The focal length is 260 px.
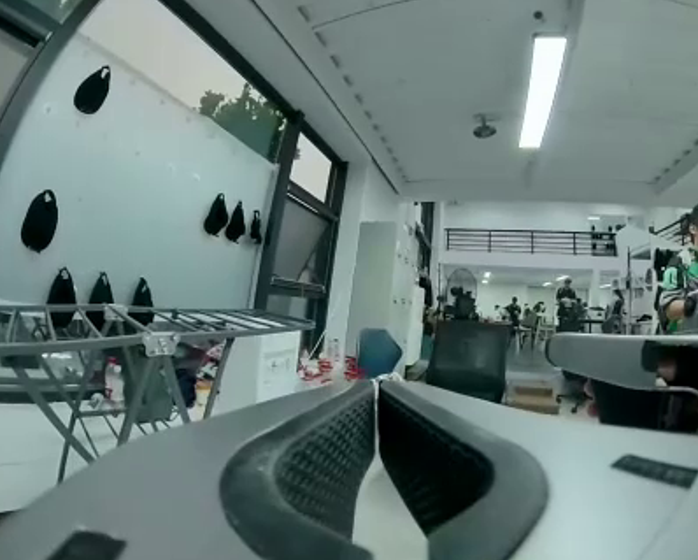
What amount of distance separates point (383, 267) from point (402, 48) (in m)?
1.896

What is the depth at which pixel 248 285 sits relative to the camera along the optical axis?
6.364 feet

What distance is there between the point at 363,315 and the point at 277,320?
147.3cm

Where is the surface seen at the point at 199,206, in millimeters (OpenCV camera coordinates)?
(-931, -434, 1493)

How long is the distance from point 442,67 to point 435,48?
19.8 centimetres

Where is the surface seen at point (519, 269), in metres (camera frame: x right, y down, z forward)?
(3.576, -0.156, 4.937)

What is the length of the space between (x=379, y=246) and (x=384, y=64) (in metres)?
1.643

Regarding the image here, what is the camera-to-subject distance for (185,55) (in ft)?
3.781

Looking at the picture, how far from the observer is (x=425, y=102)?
2.067m

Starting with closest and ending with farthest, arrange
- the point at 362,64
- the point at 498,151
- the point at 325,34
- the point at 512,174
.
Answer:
the point at 325,34 → the point at 362,64 → the point at 498,151 → the point at 512,174

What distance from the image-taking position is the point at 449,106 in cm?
203.9

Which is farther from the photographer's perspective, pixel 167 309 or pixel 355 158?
pixel 355 158

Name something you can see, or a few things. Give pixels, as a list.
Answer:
- drying rack (71, 318)

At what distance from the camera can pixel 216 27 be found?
3.883 feet

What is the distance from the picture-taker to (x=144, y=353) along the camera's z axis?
1.839 ft

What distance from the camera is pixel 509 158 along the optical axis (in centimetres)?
264.9

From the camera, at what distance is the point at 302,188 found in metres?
2.241

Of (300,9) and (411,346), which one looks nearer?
(300,9)
